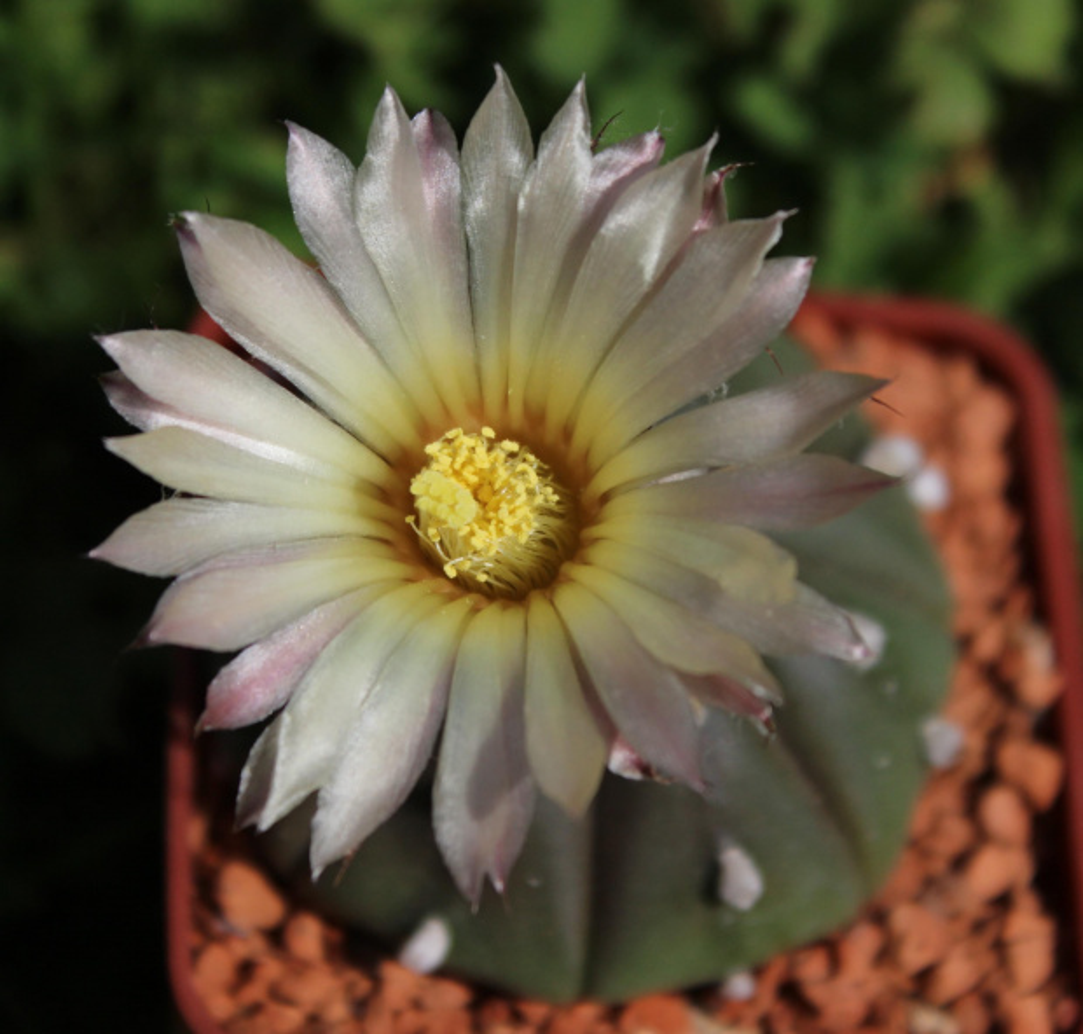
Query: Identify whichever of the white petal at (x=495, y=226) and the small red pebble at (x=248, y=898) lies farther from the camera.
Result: Out of the white petal at (x=495, y=226) and the small red pebble at (x=248, y=898), the one further from the camera is the small red pebble.
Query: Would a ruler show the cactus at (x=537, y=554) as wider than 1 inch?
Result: yes
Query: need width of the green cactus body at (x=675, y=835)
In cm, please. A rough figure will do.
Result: Edge to edge, the green cactus body at (x=675, y=835) spans 5 centimeters.
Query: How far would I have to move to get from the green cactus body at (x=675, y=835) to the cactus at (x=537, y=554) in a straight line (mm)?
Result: Measured point to point, the green cactus body at (x=675, y=835) and the cactus at (x=537, y=554) are 25 millimeters apart.
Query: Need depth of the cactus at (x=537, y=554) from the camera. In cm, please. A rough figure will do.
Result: From the lens, the cactus at (x=537, y=554) is about 18 centimeters away.
